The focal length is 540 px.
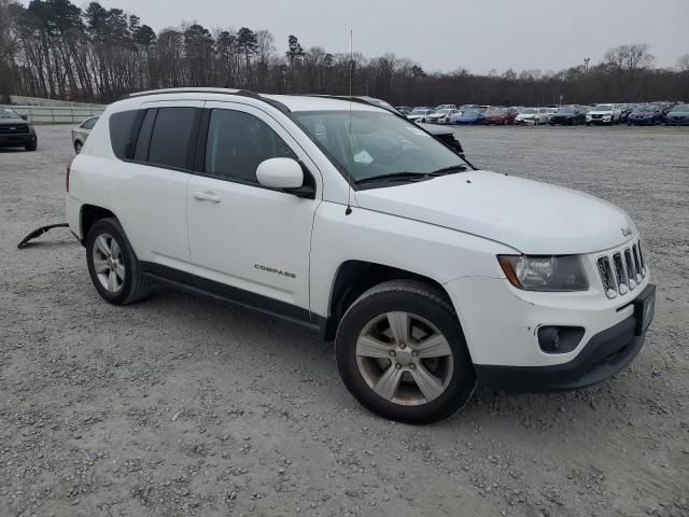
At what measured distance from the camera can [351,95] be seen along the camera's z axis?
4461mm

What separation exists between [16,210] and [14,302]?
5079mm

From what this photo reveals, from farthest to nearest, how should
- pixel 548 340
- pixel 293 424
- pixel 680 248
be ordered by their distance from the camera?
pixel 680 248, pixel 293 424, pixel 548 340

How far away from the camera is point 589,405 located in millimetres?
3273

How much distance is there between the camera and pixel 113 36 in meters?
73.6

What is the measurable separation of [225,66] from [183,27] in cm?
4999

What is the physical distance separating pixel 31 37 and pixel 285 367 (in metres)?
87.7

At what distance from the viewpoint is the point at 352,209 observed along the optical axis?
309 cm

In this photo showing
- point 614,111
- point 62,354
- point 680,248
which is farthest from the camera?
point 614,111

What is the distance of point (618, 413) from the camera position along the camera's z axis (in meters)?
3.20

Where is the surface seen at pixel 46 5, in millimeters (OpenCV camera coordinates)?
(-41098, -34855, 74438)

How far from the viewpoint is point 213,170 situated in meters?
3.81

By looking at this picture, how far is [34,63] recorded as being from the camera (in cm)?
7531

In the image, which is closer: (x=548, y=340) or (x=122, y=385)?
(x=548, y=340)

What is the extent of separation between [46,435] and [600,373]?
2.99 metres

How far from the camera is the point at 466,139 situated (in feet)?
95.0

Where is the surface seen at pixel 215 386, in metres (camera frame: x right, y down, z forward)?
(-0.84, 0.83, 3.51)

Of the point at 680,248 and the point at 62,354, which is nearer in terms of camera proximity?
the point at 62,354

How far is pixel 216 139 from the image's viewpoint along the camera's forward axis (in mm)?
3846

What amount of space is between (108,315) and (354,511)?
10.2 feet

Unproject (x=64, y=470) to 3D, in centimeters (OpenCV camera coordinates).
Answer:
(-140, 106, 270)

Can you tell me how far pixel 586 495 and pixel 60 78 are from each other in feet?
302

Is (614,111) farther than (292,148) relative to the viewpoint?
Yes
